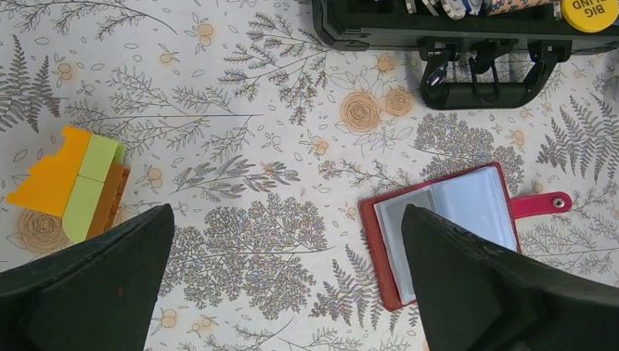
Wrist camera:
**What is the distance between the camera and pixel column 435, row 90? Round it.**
Close to 0.37 metres.

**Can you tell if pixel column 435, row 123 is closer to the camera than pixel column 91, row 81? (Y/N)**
N

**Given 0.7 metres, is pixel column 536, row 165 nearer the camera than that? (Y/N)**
Y

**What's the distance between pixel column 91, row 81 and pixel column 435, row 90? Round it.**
~0.30 metres

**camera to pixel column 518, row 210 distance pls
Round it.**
Roughly 0.41 metres from the viewpoint.

